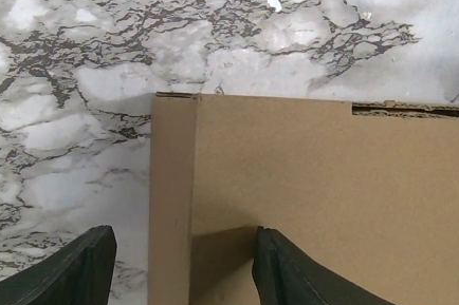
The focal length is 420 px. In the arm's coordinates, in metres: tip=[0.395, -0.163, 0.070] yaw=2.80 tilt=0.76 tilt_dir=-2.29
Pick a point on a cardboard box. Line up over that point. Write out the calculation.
Cardboard box: pixel (404, 196)
Going straight down, the gripper lands at: (183, 238)
Gap right in the image ≈ 0.093 m
Gap up in the image ≈ 0.011 m
Image right, in the arm's axes = (cos(yaw), sin(yaw)) = (cos(2.80), sin(2.80)) = (-0.942, 0.335)
Image up, in the arm's axes = (-sin(yaw), cos(yaw)) = (-0.335, -0.942)
Move = gap right * image right + gap up * image up = 0.093 * (-0.942, 0.335) + 0.011 * (-0.335, -0.942) = (-0.091, 0.021) m
Target = tip + move = (0.395, -0.163) + (-0.091, 0.021) = (0.304, -0.142) m
Length of the move = sqrt((-0.091)^2 + 0.021^2) = 0.093 m
Lined up to begin with (within 0.02 m)? 0.093 >= 0.02, so no
